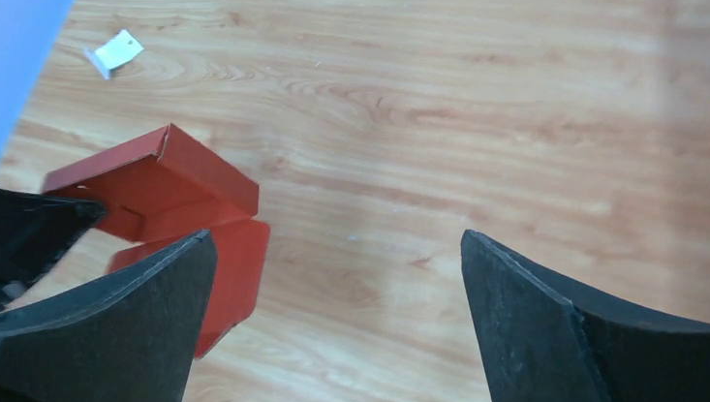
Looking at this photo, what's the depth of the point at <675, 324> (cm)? ~7cm
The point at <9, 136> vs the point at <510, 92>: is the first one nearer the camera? no
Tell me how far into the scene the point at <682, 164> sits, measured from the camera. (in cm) ~40cm
